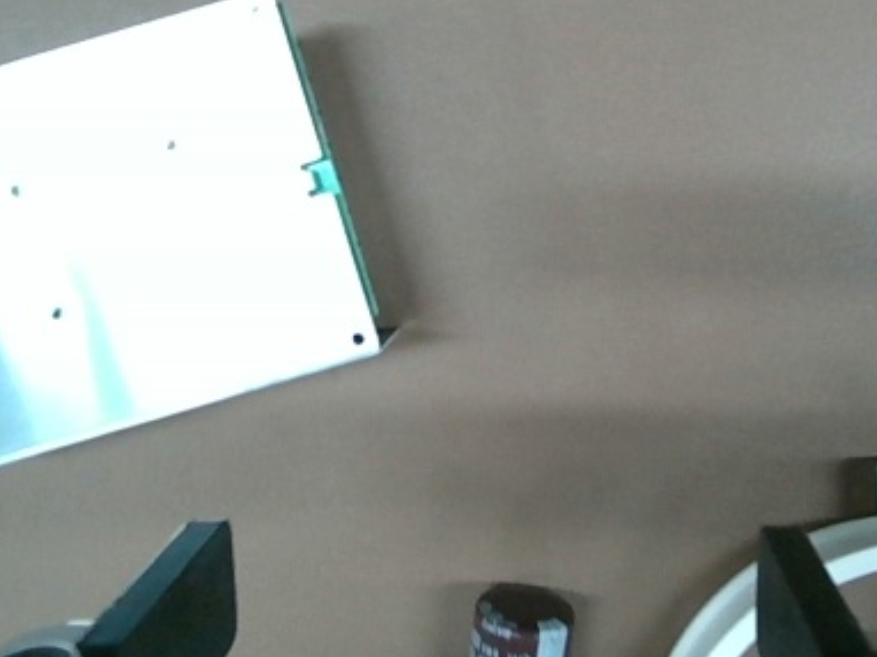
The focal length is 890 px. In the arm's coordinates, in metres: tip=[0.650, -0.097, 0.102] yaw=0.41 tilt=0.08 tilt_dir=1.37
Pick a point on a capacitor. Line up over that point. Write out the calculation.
Capacitor: at (522, 623)
Where the gripper would land: (503, 430)
Error right in the image ~ 0.005 m
Error up in the image ~ -0.051 m
Image right, in the arm's axes = (cos(yaw), sin(yaw)) = (cos(0.41), sin(0.41)) = (0.917, 0.399)
Image up, in the arm's axes = (-sin(yaw), cos(yaw)) = (-0.399, 0.917)
Move = error right * image right + error up * image up = 0.005 * (0.917, 0.399) + (-0.051) * (-0.399, 0.917) = (0.025, -0.045) m
Goal = tip + move = (0.650, -0.097) + (0.025, -0.045) = (0.675, -0.142) m
Length of the move = sqrt(0.025**2 + (-0.045)**2) = 0.051 m
Already lined up (within 0.02 m)? 0.051 >= 0.02, so no
